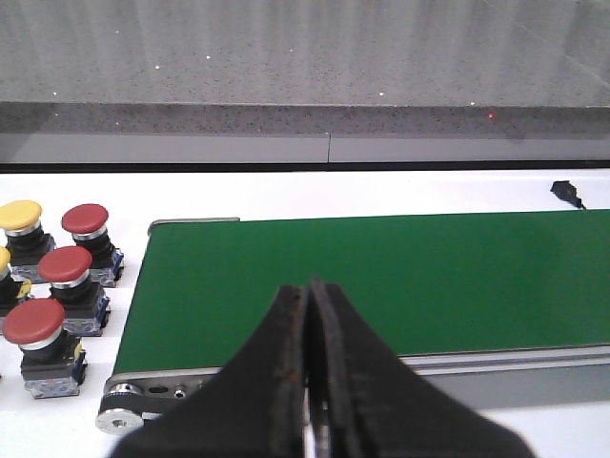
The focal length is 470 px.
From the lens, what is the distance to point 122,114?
555mm

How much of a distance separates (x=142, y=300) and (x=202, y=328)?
0.182 ft

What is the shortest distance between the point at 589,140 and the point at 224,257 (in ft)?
1.70

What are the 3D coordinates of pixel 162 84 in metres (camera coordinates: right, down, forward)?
(-0.180, -0.155, 0.590)

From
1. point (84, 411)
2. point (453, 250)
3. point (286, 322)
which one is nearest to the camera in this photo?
point (286, 322)

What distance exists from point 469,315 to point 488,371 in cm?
3.9

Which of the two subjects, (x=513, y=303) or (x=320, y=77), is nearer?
(x=513, y=303)

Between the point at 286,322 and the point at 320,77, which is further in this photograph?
the point at 320,77

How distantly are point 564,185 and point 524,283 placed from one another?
27.5 centimetres

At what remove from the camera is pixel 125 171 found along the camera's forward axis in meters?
0.61

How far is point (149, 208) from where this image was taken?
545 mm

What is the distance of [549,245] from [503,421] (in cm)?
15.1

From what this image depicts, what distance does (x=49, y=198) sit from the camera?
0.55 meters

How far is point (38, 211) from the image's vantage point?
41.6 cm

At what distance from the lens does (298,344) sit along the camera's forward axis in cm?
8.4

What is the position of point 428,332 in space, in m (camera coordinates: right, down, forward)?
(0.086, 0.087, 0.329)

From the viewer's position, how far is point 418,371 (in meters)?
0.32

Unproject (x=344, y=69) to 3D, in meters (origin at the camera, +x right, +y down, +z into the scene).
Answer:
(0.054, -0.192, 0.651)

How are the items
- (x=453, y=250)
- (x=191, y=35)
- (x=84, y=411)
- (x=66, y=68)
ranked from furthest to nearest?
(x=191, y=35), (x=66, y=68), (x=453, y=250), (x=84, y=411)

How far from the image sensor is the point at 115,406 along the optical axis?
0.907ft

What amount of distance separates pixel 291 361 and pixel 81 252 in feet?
1.14

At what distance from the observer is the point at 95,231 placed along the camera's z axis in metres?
0.41

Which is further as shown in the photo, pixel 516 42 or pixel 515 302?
pixel 516 42
